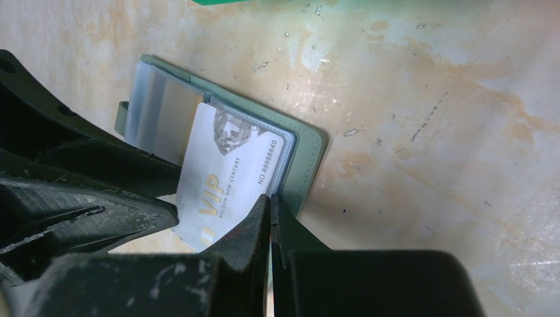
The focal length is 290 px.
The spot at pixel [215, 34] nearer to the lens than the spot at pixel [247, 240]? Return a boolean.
false
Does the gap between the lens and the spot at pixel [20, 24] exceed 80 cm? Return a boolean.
false
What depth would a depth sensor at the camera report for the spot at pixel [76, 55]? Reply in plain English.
It's roughly 27.9 cm from the lens.
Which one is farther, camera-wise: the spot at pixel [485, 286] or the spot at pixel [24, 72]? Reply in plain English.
The more distant is the spot at pixel [24, 72].
